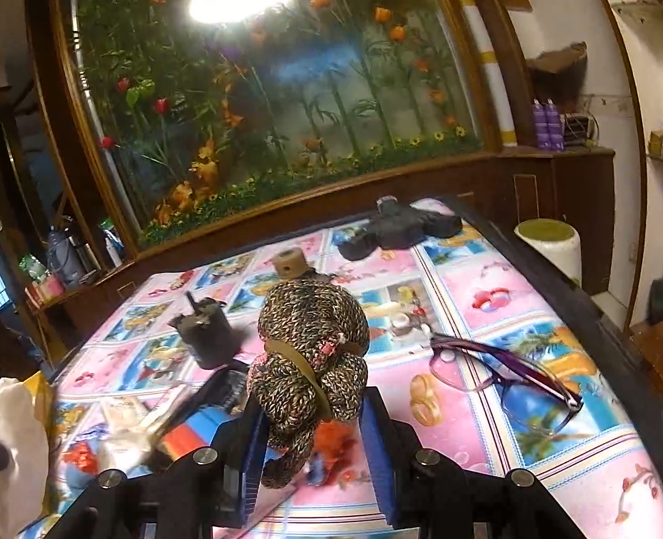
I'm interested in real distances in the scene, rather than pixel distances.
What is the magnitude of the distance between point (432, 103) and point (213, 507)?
1517 millimetres

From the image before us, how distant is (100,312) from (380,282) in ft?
5.591

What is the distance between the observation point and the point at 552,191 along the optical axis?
1119 mm

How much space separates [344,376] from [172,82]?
5.224 feet

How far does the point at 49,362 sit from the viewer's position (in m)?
1.631

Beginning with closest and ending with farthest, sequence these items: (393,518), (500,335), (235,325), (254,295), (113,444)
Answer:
(393,518) < (113,444) < (500,335) < (235,325) < (254,295)

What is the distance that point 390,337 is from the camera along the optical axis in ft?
1.008

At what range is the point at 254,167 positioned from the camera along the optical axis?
139.7cm

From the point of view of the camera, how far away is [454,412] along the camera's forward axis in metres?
0.203

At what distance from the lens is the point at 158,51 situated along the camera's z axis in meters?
1.107

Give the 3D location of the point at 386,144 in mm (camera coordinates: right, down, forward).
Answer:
(244, -557, 1343)

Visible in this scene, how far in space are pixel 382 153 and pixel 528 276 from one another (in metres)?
1.145

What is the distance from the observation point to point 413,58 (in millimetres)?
1171

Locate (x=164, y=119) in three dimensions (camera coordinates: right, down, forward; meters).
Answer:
(-0.767, -0.740, 1.270)

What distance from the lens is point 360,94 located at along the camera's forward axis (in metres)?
1.264

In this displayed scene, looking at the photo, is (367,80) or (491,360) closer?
(491,360)

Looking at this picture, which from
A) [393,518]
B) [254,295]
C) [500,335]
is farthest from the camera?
[254,295]

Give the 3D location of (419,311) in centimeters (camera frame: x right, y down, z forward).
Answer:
(9.4, 4.3, 33.3)

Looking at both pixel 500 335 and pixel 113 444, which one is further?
pixel 500 335

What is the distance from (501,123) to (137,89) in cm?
173.2

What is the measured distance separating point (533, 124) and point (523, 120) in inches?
3.13

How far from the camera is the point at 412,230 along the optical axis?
48.8cm

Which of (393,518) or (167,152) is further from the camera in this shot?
(167,152)
